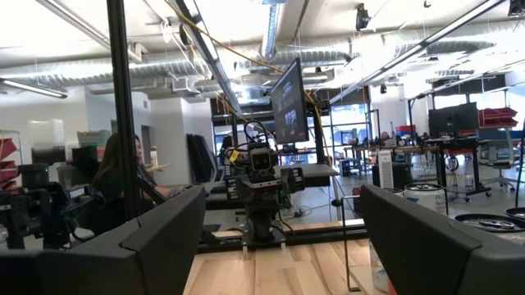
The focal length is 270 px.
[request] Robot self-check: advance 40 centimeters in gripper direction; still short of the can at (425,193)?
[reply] no
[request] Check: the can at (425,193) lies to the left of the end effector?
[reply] no
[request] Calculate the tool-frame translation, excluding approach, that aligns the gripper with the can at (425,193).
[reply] 25.1 centimeters to the right; 15.8 centimeters down
